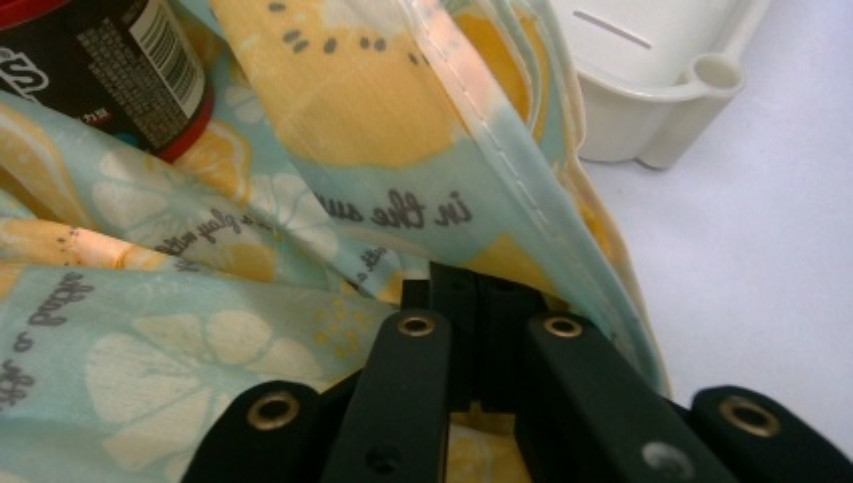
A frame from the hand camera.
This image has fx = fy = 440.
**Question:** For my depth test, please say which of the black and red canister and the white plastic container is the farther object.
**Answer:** The white plastic container is more distant.

